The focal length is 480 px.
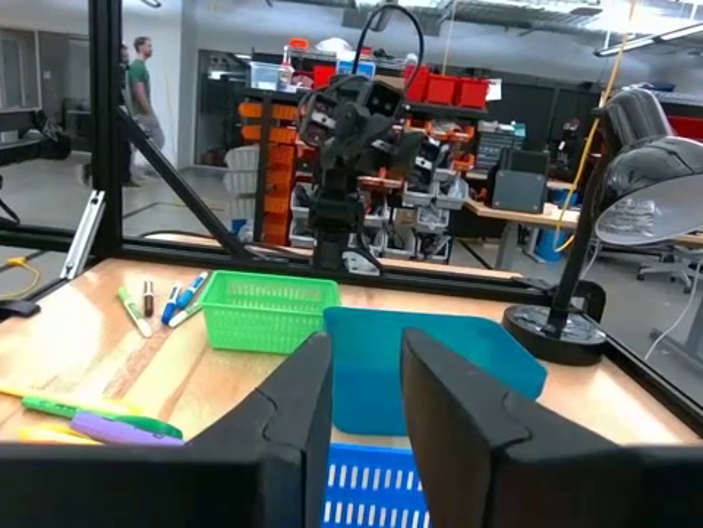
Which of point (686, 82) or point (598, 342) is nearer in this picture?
point (598, 342)

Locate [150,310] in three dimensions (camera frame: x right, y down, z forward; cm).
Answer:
(-24.6, 5.6, 56.3)

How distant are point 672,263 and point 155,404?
4.39m

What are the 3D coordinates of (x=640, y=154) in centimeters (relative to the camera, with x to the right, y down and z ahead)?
(27.1, -10.3, 46.8)

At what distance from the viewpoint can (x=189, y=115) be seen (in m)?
4.21

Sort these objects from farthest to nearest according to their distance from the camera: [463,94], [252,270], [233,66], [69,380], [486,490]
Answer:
[233,66] → [463,94] → [252,270] → [69,380] → [486,490]

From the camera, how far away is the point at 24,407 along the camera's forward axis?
36.5cm

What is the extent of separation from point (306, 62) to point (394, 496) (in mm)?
2937

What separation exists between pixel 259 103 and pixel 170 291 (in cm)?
211.9

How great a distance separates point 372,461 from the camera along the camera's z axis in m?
0.30

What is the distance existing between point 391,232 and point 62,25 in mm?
3399

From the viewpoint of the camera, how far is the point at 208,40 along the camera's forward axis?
408.1cm

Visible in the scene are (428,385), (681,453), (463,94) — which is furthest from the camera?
(463,94)

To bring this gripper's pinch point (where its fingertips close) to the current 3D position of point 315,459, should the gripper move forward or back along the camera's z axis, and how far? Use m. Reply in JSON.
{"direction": "back", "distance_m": 0.040}

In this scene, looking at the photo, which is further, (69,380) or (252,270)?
(252,270)

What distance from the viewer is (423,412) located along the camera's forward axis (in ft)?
0.29

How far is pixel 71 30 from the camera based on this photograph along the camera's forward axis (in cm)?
369.1

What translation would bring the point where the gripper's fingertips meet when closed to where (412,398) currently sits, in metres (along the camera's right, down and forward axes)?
(0.010, 0.007, -0.015)

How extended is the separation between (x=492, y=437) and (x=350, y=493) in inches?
10.44

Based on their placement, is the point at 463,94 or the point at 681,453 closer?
the point at 681,453

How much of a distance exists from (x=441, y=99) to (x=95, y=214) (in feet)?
5.81

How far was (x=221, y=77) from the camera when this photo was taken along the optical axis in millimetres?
4082

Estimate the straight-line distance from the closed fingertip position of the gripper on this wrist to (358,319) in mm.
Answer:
384

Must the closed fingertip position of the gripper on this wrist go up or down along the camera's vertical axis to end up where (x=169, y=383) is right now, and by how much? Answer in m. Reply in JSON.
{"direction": "down", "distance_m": 0.092}

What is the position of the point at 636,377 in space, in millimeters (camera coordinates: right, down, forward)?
(325, 130, 569)

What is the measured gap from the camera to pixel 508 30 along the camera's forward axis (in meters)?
4.10

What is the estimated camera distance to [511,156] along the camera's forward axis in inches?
88.09
